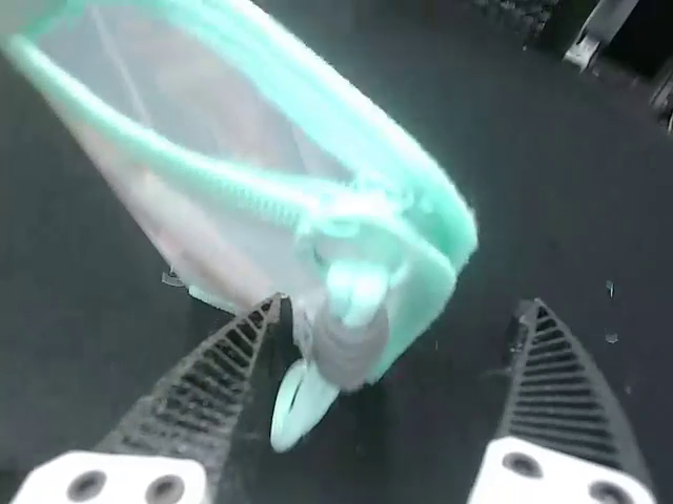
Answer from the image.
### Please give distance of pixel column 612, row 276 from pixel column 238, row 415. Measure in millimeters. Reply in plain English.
The Euclidean distance from pixel column 612, row 276 to pixel column 238, row 415 measures 296 mm.

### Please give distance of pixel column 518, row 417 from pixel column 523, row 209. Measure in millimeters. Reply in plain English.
The Euclidean distance from pixel column 518, row 417 to pixel column 523, row 209 measures 266 mm.

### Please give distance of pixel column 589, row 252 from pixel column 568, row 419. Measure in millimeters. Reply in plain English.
The Euclidean distance from pixel column 589, row 252 to pixel column 568, row 419 measures 264 mm.

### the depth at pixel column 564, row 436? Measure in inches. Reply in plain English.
The camera sees pixel column 564, row 436 at a depth of 3.3 in.

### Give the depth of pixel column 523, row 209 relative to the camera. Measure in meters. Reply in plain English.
Measured from the camera, pixel column 523, row 209 is 0.331 m away.

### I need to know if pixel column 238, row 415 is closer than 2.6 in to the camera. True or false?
false

